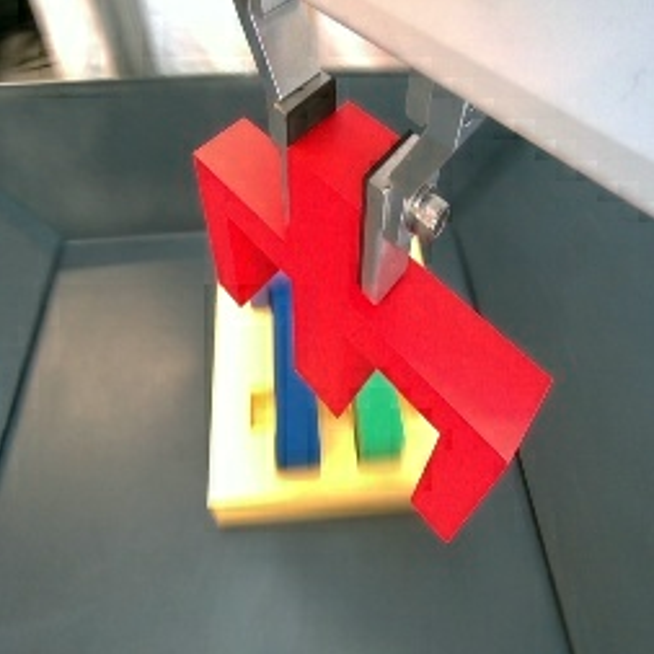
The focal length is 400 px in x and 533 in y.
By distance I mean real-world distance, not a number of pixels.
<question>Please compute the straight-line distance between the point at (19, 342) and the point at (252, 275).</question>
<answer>~383mm</answer>
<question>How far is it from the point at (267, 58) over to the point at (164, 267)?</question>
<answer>~443mm</answer>
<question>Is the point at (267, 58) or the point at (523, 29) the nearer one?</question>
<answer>the point at (523, 29)</answer>
